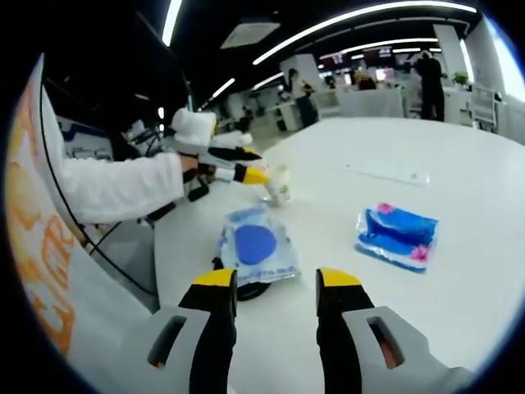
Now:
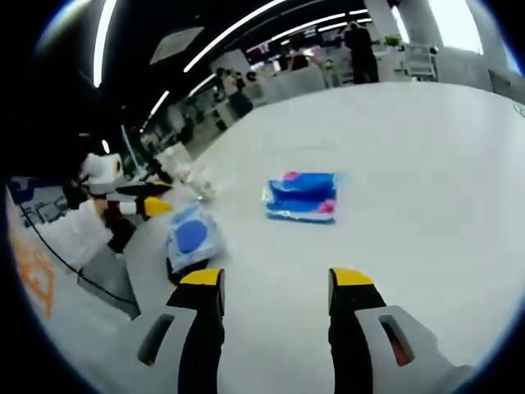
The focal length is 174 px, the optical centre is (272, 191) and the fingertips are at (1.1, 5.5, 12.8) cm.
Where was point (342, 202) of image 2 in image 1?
[435, 252]
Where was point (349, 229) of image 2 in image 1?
[441, 285]
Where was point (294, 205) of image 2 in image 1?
[387, 243]
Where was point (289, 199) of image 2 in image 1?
[382, 234]
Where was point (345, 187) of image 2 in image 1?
[437, 236]
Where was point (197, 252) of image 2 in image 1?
[266, 269]
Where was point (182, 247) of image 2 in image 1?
[242, 255]
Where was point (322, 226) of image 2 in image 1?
[414, 274]
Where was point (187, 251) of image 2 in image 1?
[249, 263]
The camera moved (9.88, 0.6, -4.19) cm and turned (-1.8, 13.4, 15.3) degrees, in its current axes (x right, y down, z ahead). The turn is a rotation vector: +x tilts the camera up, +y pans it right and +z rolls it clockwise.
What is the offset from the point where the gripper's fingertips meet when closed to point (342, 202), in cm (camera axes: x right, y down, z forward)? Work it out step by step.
Same point in image 1: (435, 252)
Lens distortion: too large to triangulate
Estimated depth ≈ 26.1 cm
Right of the camera ≈ 11.2 cm
Down from the camera ≈ 1.7 cm
From the fingertips = (right, down, depth) − fingertips = (11.2, 1.7, 26.1) − (1.1, 5.5, 12.8) = (10.1, -3.8, 13.3) cm
Is that point where the fingertips would close? no
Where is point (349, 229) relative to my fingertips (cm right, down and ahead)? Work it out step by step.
Same point in image 1: (441, 285)
Lens distortion: too large to triangulate
Estimated depth ≈ 22.2 cm
Right of the camera ≈ 10.7 cm
Down from the camera ≈ 5.3 cm
From the fingertips = (right, down, depth) − fingertips = (10.7, 5.3, 22.2) − (1.1, 5.5, 12.8) = (9.6, -0.2, 9.4) cm
Is that point where the fingertips would close? no
